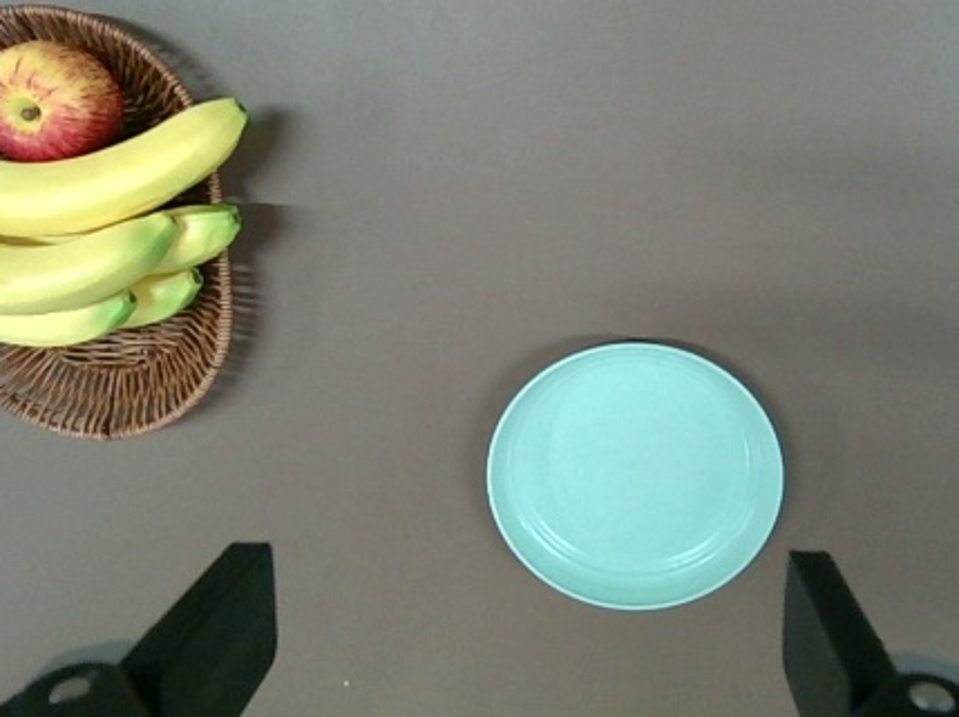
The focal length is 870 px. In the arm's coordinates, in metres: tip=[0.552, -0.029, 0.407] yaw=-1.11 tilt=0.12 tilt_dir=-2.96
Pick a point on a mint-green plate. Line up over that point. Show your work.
Mint-green plate: at (635, 459)
Going straight down, the gripper lands at: (590, 238)
Gap right in the picture ≈ 0.028 m
Gap up in the picture ≈ -0.156 m
Picture right, in the arm's axes = (cos(yaw), sin(yaw)) = (cos(-1.11), sin(-1.11)) = (0.445, -0.896)
Picture up, in the arm's axes = (-sin(yaw), cos(yaw)) = (0.896, 0.445)
Move = gap right · picture right + gap up · picture up = 0.028 · (0.445, -0.896) + (-0.156) · (0.896, 0.445) = (-0.127, -0.095) m
Target = tip + move = (0.552, -0.029) + (-0.127, -0.095) = (0.425, -0.124) m
Distance to move = √((-0.127)² + (-0.095)²) = 0.159 m
Lined up before moving (within 0.02 m)? 0.159 ≥ 0.02, so no
